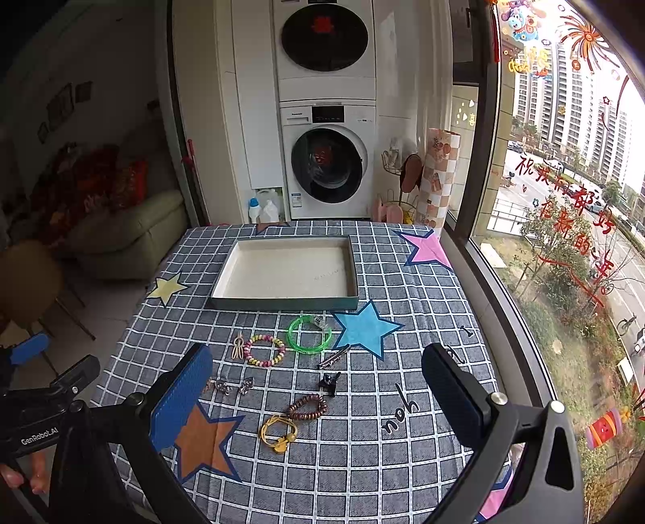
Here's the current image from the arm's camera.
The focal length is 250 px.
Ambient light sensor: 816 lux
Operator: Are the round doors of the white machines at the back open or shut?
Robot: They are shut.
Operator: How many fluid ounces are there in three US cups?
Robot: 24 fluid ounces
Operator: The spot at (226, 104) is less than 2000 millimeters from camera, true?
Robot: yep
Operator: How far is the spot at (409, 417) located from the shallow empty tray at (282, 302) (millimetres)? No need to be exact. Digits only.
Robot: 297
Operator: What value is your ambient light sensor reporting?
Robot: 816 lux
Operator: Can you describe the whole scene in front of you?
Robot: You are facing a table with a grey checked cloth that holds a shallow box, several bracelets, some small accessories and colourful star shapes. Behind it are two stacked white laundry machines, with a sofa in a dim room to the left. On the right, a large window with red writing and decorations on it looks out on greenery, a road and tall buildings.
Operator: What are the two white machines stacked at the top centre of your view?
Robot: They are front-loading laundry machines, one on top of the other.
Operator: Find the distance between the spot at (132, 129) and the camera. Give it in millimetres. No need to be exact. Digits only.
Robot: 1318
